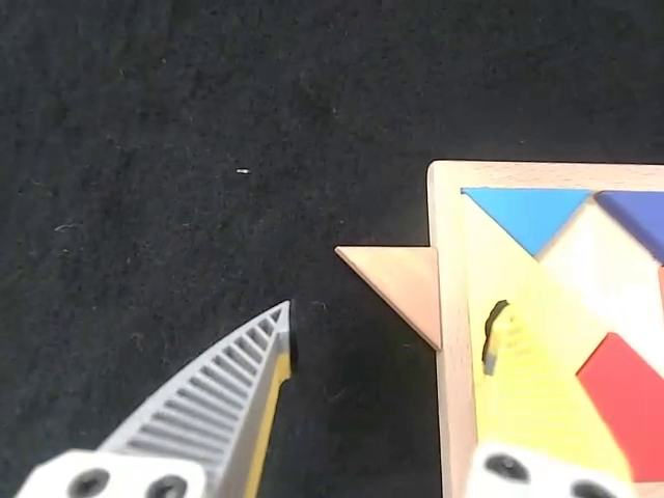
(1) Checking: how far is the surface at column 379, row 48 from my camera right now? Measure in millimeters.
Solution: About 182 mm.
(2) I'm checking: the surface at column 460, row 200 further than 70 mm from the camera? Return a boolean.
Solution: true
(3) What depth would a depth sensor at the camera report for the surface at column 188, row 156? Measure in millimeters.
Solution: Somewhere near 167 mm.
(4) Could you work out the distance between the surface at column 379, row 48 and the surface at column 57, row 307? Measure in millimeters.
Solution: The distance is about 147 mm.
(5) Distance of the surface at column 81, row 320 relative to the surface at column 444, row 473? Measure in millimeters.
Solution: They're about 129 mm apart.
(6) How far away from the viewer does the surface at column 81, row 320 sit? Measure in millimeters.
Solution: 155 mm or so.
(7) I want to know how far the surface at column 444, row 473 is from the camera. Measure in millimeters.
Solution: Roughly 156 mm from the viewpoint.
